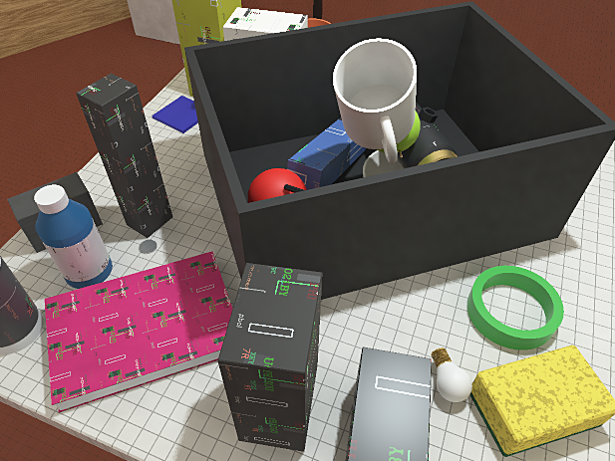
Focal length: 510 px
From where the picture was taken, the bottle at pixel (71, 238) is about 53.8 cm away.
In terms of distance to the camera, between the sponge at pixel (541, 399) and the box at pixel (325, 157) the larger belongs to the box.
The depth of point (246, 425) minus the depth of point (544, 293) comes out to -13.1 cm.
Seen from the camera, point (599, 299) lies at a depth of 59.8 cm.
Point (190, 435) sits 48.5 cm from the camera.
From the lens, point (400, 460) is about 40.4 cm away.
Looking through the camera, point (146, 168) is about 59.5 cm away.
